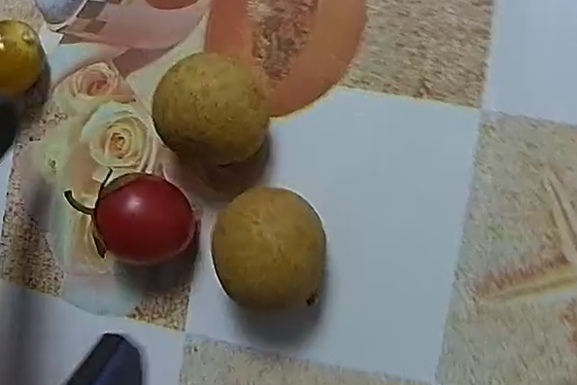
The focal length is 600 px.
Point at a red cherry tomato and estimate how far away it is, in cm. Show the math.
Position in the image: (145, 218)
Edges: (144, 173), (144, 266)
Span in the image = 266 - 173 = 93 px
Physical span ≈ 2.1 cm
Distance from the camera = focal length · physical span / span in the image = 600 · 2.1 / 93 = 13.5 cm
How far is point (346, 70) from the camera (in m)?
0.14
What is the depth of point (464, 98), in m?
0.14
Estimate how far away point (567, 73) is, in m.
0.14
